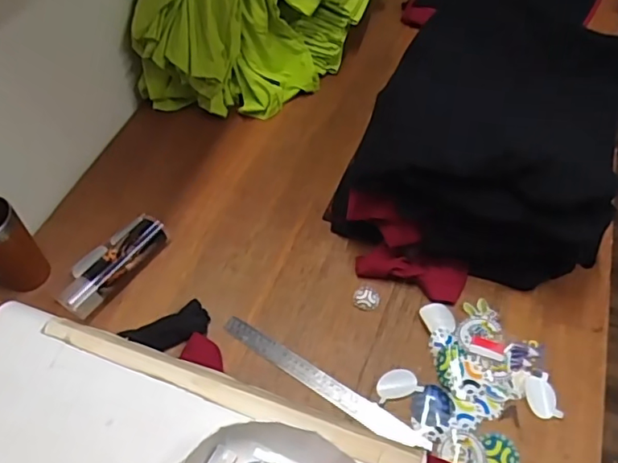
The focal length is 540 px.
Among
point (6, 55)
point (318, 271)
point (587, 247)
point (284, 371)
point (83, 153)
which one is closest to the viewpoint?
point (587, 247)

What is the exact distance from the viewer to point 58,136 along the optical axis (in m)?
1.04

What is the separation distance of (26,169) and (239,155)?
403mm

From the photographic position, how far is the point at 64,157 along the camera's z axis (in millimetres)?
1065

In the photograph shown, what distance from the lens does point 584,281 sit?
77.7 centimetres

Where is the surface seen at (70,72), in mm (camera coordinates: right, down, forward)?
(-435, -290, 1002)

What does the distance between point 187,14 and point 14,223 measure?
0.45 meters

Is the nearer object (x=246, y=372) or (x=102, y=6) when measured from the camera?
(x=246, y=372)

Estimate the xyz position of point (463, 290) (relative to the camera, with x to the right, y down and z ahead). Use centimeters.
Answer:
(22.7, 8.7, 79.2)

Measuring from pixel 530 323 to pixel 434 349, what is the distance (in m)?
0.15

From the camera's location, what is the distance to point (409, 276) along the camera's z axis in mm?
799

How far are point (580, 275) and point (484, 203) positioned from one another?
211mm

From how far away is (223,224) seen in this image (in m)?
0.92

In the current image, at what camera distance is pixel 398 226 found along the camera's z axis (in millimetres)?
772

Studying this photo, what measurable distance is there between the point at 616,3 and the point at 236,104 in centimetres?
87.9

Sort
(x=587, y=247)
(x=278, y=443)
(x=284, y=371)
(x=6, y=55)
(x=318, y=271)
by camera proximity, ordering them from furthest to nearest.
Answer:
(x=6, y=55), (x=318, y=271), (x=284, y=371), (x=587, y=247), (x=278, y=443)

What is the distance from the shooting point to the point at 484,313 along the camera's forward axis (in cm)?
77.4

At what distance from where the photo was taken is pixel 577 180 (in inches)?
26.41

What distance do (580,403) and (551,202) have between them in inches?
10.25

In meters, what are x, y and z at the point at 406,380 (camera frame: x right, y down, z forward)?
(0.130, 0.199, 0.723)

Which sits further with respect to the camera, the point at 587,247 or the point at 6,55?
the point at 6,55

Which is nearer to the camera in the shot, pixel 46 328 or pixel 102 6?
pixel 46 328

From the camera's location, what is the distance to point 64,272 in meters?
0.86
